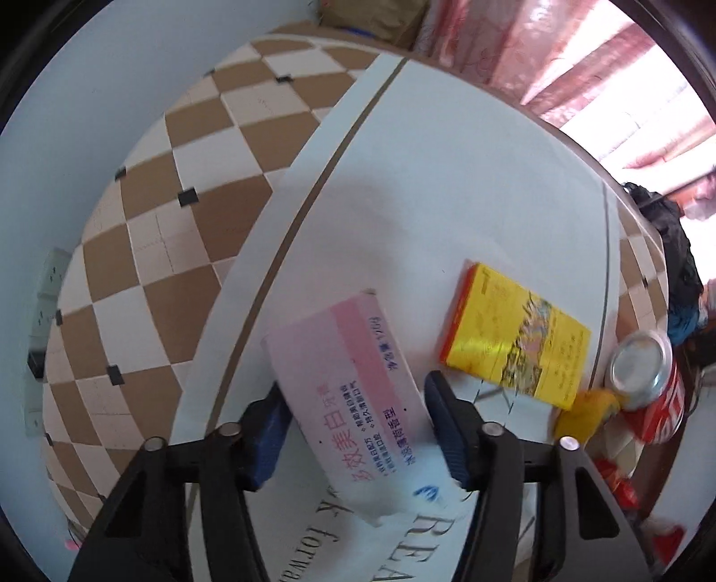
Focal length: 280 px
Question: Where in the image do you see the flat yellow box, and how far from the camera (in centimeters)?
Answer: 515,340, 14.1 cm

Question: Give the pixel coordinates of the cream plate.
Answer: The camera can't see the cream plate from here.

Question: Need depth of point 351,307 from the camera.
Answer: That's 10.2 cm.

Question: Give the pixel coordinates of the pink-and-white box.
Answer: 354,393

